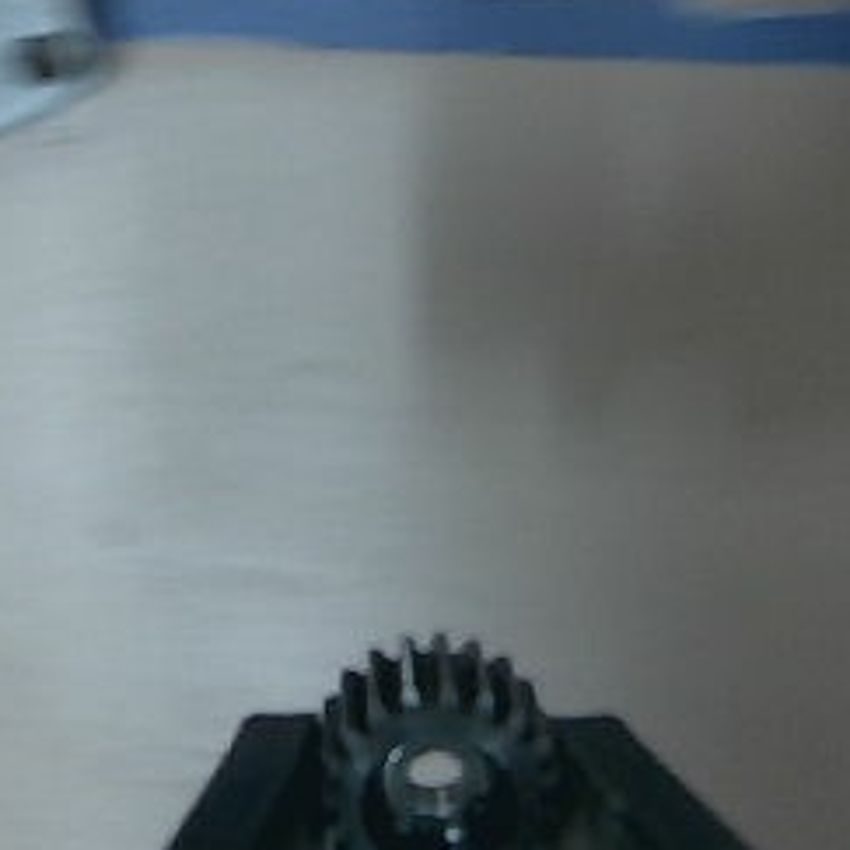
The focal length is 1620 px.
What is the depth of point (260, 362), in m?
0.257
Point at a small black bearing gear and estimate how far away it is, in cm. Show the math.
Pixel: (438, 732)
Endpoints: (328, 780), (555, 768)
Span in the image = sqrt((555 - 328)^2 + (780 - 768)^2) = 227 px
Physical span ≈ 2.0 cm
Distance = focal length * physical span / span in the image = 1620 * 2.0 / 227 = 14.3 cm
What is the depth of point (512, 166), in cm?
24.5
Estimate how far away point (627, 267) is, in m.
0.245
